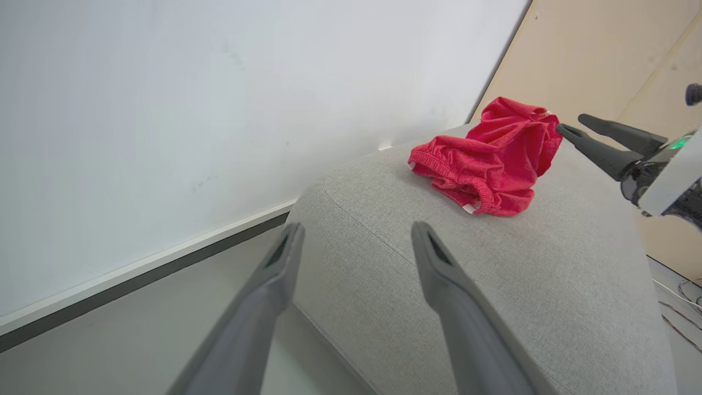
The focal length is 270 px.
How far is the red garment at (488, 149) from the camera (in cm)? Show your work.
Real size: about 16.0 cm
Edges: (455, 200), (520, 103)
Size in pixels = sqrt((520 - 455)^2 + (200 - 103)^2) = 117 px
Depth = focal length * real size / size in pixels = 270 * 16.0 / 117 = 36.9 cm
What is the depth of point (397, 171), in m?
0.440
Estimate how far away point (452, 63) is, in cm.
96.5
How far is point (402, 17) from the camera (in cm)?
64.4
